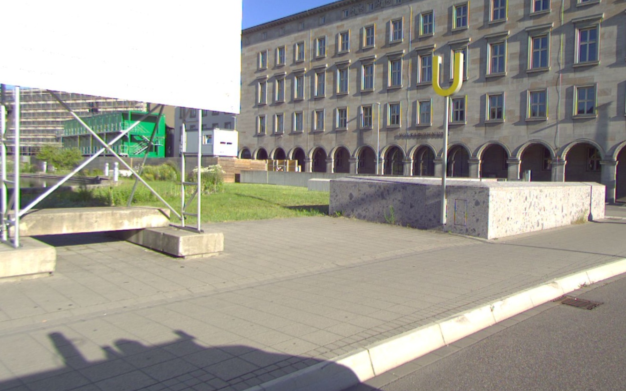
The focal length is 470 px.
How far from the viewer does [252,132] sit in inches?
2490

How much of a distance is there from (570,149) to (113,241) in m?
35.9

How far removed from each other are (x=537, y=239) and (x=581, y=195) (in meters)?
7.22

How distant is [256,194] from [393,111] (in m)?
37.8

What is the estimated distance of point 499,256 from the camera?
26.1 ft

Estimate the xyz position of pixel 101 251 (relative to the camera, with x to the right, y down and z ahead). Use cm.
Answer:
(-333, 84, 764)

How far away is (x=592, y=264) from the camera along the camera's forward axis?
7275mm

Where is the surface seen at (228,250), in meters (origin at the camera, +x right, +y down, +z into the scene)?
(-1.42, 0.89, 8.01)

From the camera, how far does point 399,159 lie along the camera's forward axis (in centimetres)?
4731

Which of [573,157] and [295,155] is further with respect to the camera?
[295,155]

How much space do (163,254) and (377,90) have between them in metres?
43.0

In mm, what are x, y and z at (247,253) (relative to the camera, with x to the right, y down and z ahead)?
(-1078, 920, 7834)

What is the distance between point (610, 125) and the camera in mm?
32768

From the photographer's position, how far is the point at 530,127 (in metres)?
37.9

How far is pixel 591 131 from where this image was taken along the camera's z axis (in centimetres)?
3370

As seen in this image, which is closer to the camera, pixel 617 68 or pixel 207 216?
pixel 207 216

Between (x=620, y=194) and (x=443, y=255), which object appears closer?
(x=443, y=255)

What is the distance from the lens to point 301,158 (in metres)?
61.9

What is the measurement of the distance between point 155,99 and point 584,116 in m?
35.6

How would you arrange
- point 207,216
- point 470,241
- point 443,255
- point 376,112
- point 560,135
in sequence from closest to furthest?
point 443,255, point 470,241, point 207,216, point 560,135, point 376,112

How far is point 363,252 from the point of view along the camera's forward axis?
27.3ft

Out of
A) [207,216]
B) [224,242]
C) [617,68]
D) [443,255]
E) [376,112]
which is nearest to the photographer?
[443,255]

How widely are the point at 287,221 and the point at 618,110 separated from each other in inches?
1231
